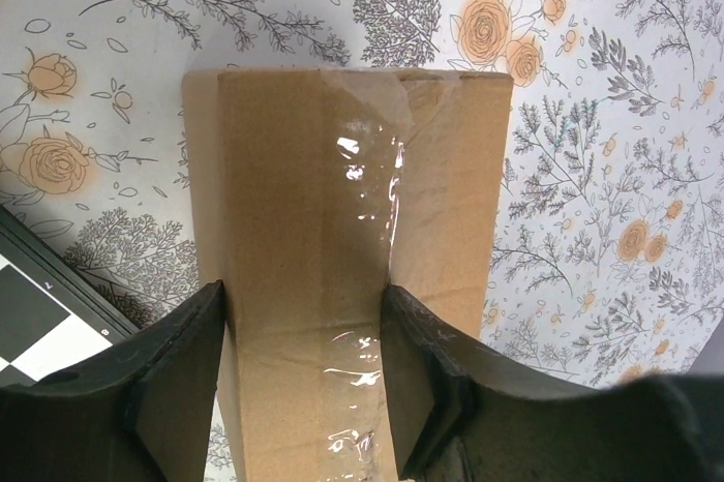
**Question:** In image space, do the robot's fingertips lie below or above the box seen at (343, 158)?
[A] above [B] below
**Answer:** B

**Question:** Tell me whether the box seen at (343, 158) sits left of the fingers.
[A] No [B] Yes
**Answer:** A

